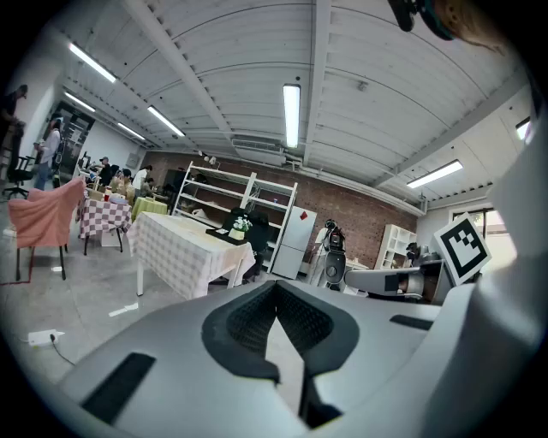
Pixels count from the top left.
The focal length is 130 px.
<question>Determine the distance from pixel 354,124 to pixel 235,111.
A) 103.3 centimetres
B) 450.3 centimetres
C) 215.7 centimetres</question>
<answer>C</answer>
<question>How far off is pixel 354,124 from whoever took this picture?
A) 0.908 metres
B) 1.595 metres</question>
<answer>B</answer>
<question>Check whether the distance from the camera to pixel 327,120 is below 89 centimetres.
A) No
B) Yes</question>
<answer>A</answer>
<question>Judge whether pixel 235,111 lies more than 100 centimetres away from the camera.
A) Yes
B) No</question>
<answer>A</answer>
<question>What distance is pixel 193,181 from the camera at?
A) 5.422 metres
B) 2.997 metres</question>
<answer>B</answer>
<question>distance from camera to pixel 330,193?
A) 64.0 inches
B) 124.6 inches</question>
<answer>B</answer>
